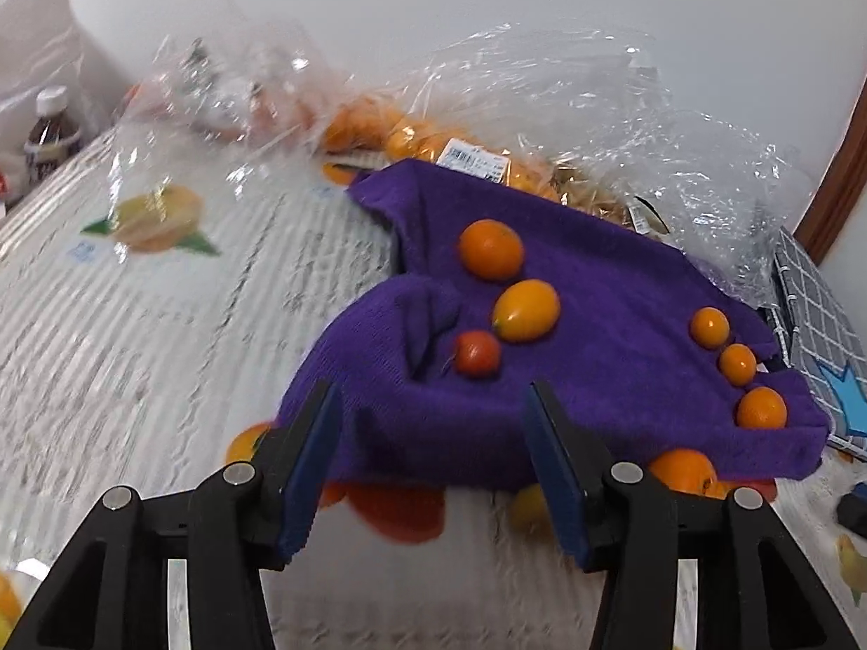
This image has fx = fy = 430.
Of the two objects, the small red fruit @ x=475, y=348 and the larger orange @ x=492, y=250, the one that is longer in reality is the larger orange.
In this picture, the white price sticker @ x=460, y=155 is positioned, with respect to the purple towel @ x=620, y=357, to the left.
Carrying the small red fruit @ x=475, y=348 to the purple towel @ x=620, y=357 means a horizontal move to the right in the frame.
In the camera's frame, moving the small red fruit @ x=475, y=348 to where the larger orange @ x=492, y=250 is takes 1.6 cm to the right, 4.8 cm up and 6.4 cm forward.
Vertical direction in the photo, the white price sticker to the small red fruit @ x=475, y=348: down.
